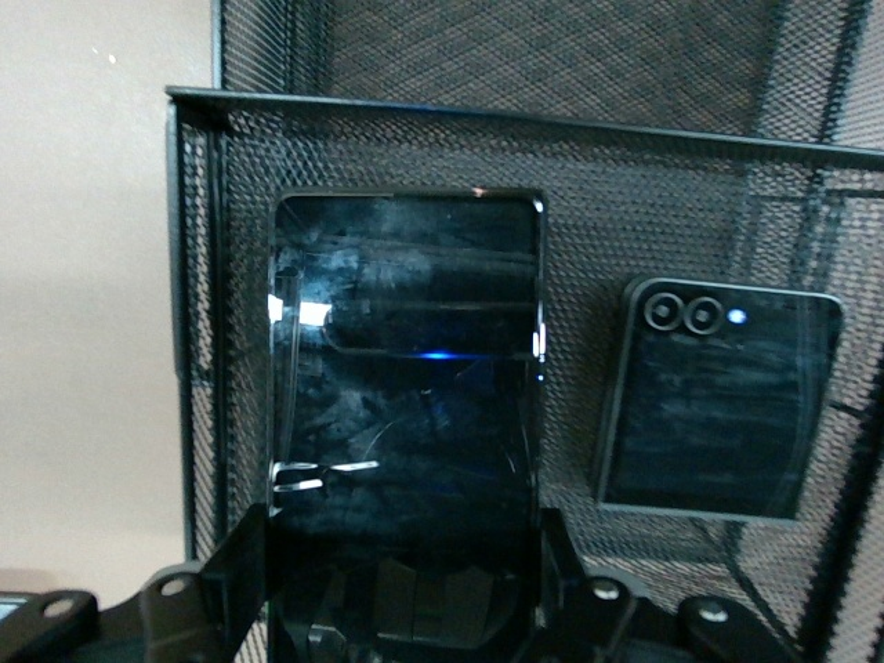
Query: Give your best guess for how wide the small squarish black phone at 716,394 is. Give it in cm.
Result: 7.1cm
Query: Say the depth of the small squarish black phone at 716,394. Give it in cm.
Result: 17.6cm
